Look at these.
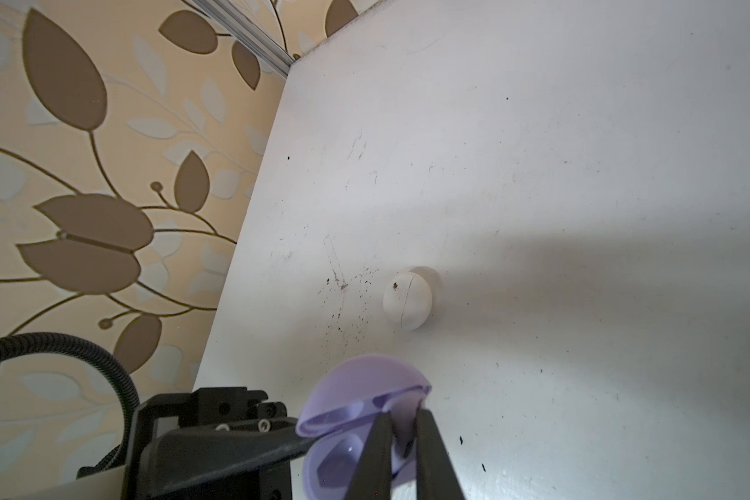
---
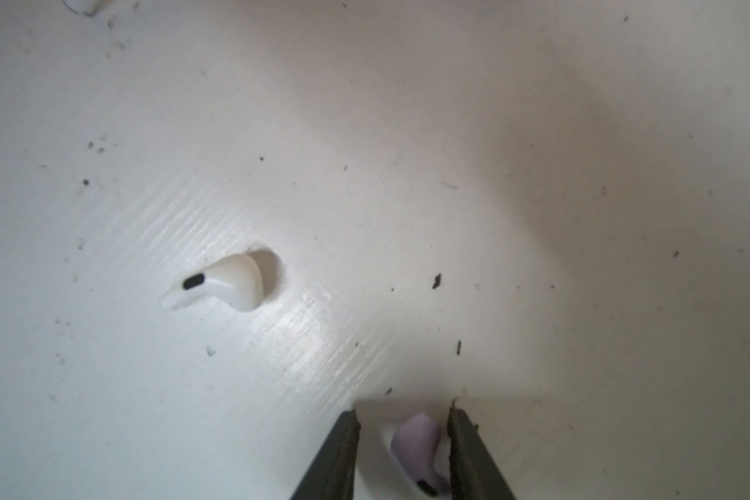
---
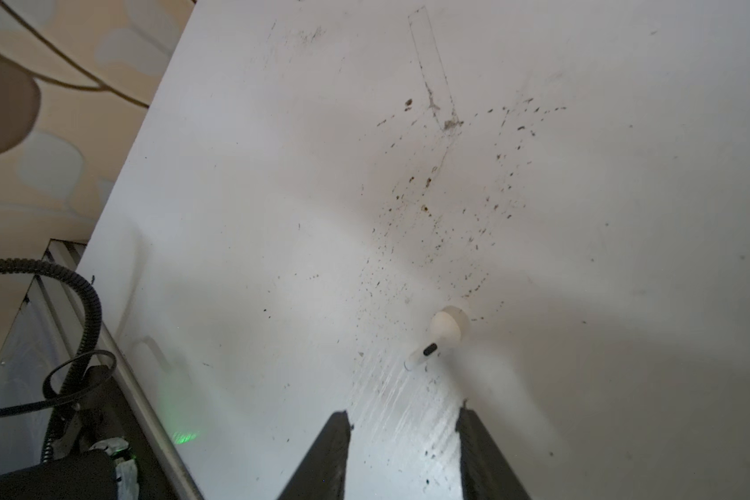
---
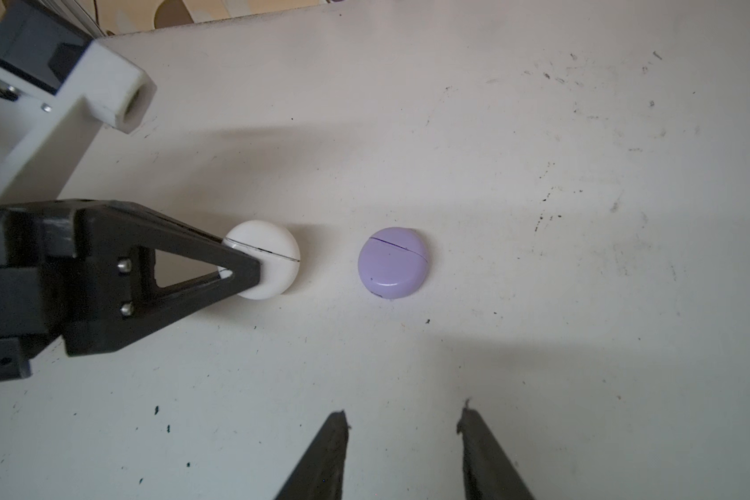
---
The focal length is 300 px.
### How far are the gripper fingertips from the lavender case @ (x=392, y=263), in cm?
about 11.5 cm

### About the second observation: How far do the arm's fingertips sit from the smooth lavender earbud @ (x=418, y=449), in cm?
about 0.8 cm

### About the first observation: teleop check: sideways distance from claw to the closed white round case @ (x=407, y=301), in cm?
0.7 cm to the right

